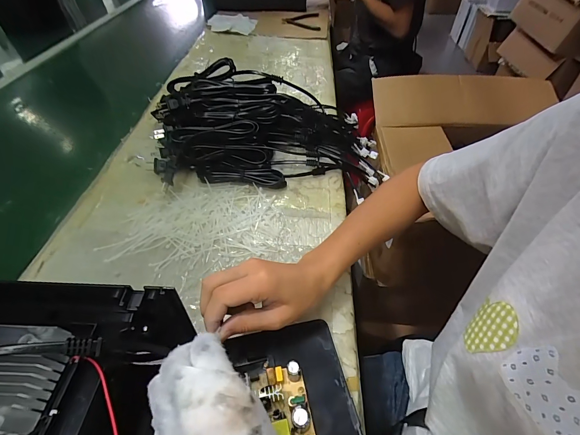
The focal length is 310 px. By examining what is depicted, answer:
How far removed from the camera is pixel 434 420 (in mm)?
298

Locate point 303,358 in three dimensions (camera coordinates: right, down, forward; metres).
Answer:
(0.014, 0.147, 0.321)

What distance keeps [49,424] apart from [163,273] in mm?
200

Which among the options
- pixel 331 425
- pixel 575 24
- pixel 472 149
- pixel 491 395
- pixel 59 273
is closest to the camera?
pixel 491 395

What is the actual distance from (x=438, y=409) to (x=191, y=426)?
24.4 centimetres

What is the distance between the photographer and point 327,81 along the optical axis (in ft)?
2.632

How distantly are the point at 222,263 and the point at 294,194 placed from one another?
0.164 meters

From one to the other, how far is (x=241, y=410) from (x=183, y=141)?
430 millimetres

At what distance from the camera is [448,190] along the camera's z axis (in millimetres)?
355

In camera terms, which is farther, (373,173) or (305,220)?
(373,173)

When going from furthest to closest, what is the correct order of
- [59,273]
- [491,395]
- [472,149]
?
[59,273] > [472,149] > [491,395]

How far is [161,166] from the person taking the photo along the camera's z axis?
517mm

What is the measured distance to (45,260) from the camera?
403mm

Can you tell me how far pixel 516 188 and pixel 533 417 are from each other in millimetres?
181

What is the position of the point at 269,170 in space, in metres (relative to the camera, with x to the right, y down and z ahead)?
(-0.035, -0.079, 0.510)

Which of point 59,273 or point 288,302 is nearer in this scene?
point 288,302

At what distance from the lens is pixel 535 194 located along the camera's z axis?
25.5 centimetres

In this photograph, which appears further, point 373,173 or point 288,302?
point 373,173

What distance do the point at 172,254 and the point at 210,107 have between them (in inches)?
10.56

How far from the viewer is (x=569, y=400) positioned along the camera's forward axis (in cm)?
19.1

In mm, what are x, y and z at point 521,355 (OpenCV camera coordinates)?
(166, 99, 220)

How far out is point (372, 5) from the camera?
1067 millimetres

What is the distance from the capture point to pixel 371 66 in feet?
4.170
